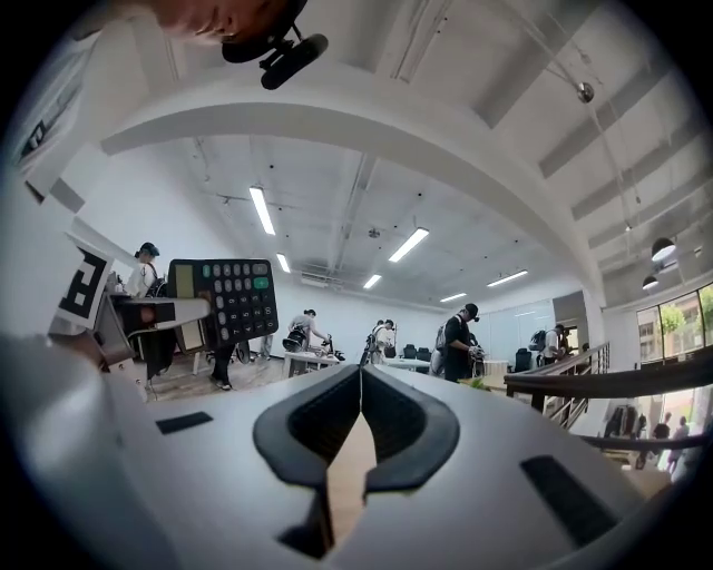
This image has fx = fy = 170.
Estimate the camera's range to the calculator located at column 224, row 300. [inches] It's 7.2 inches away.
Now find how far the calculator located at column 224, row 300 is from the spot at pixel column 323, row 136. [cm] About 103.2 centimetres, straight-line.
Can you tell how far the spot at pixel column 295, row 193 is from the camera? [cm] Approximately 280.1 centimetres.
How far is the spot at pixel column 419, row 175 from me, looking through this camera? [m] Roughly 2.330 metres from the viewpoint.
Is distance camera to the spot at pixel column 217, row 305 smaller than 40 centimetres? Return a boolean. True
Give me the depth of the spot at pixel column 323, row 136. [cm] Around 75.8 centimetres.
